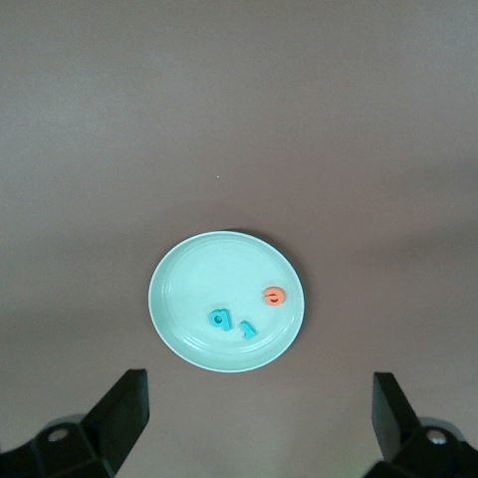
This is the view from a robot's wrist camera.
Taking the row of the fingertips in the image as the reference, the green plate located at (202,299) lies above it.
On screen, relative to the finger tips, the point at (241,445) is lower.
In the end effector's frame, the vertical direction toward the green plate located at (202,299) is down.
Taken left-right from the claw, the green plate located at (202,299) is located 10.1 cm to the left.
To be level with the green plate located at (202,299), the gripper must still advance 34.3 cm.
